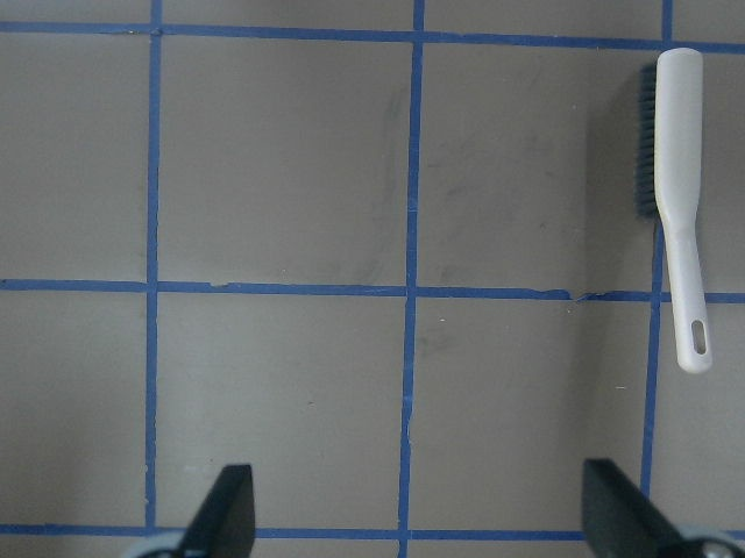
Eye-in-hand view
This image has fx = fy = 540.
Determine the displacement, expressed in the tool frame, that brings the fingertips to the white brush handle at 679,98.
Measured from the fingertips in the gripper's own frame, the white brush handle at 679,98 lies 24.2 cm to the right, 18.0 cm up and 31.7 cm forward.
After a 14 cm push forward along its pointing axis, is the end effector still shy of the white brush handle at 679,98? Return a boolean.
true
